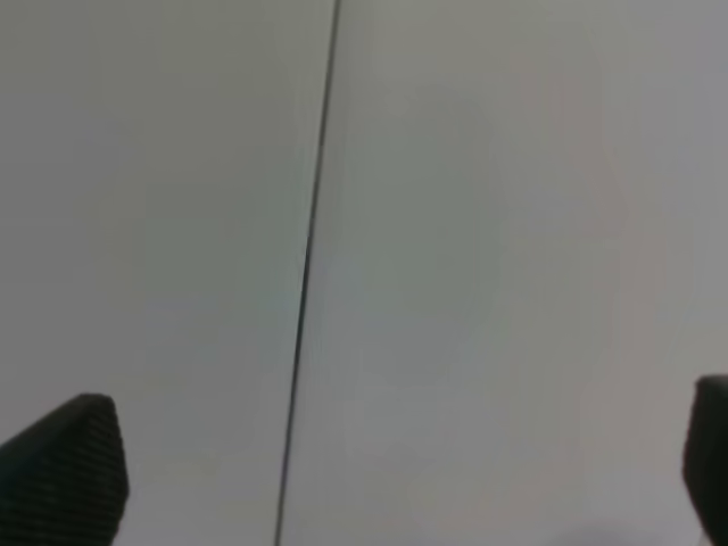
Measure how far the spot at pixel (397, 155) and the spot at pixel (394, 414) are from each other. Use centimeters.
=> 20.6 centimeters.
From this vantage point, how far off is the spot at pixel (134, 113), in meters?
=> 0.453 meters.
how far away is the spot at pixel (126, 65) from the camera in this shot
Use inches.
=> 17.5 inches.
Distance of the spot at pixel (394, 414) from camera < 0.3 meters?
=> No.
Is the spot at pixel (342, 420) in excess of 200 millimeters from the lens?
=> Yes.
